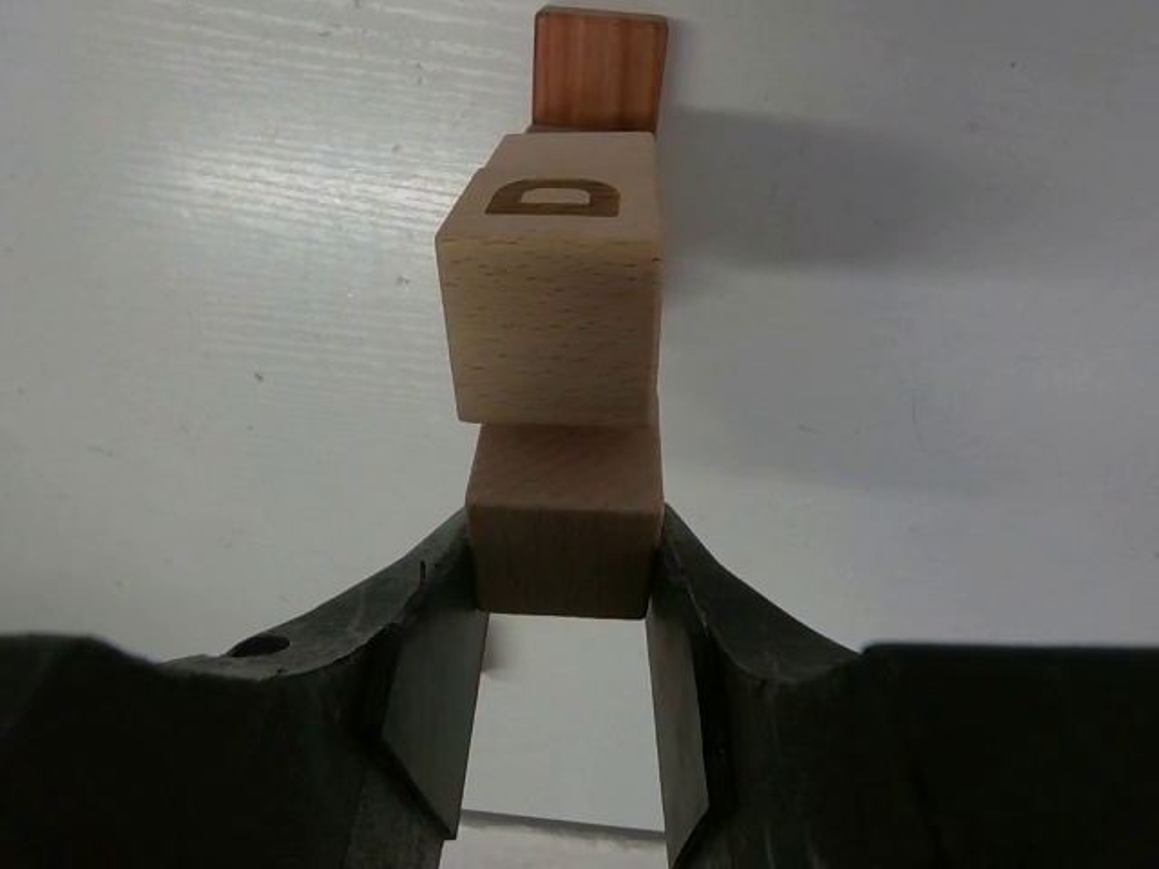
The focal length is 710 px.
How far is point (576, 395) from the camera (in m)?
0.10
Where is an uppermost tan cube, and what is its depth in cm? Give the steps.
Pixel: (555, 326)
Edge pixels: (440, 279), (661, 279)
Apparent span = 661 - 440 = 221 px
True span ~ 2.9 cm
Depth = focal length * true span / apparent span = 710 * 2.9 / 221 = 9.3 cm
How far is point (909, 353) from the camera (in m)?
0.21
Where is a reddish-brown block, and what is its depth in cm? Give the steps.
Pixel: (600, 71)
Edge pixels: (532, 68), (662, 74)
Apparent span = sqrt((662 - 532)**2 + (74 - 68)**2) = 130 px
True span ~ 2.9 cm
Depth = focal length * true span / apparent span = 710 * 2.9 / 130 = 15.8 cm
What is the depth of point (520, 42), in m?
0.17
